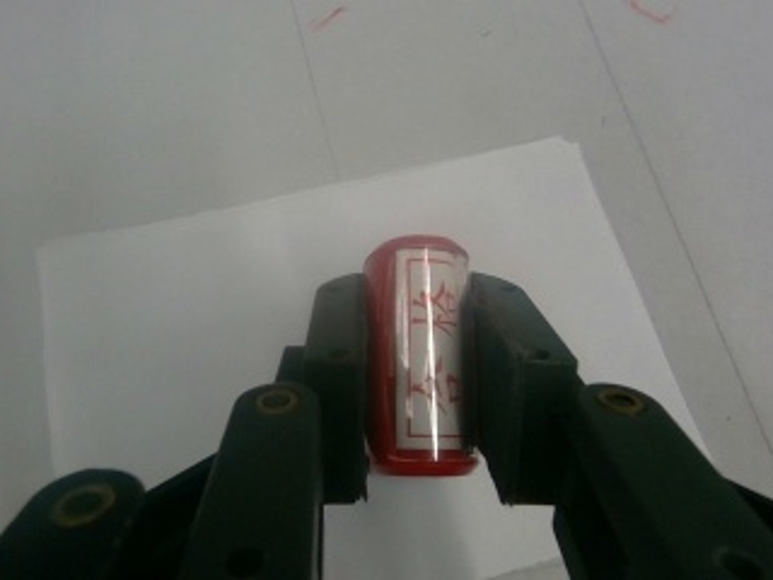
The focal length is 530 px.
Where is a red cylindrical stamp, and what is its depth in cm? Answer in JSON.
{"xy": [416, 267], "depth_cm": 10.1}
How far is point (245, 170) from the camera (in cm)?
14.9
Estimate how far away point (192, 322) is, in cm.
13.3
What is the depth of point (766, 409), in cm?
13.7
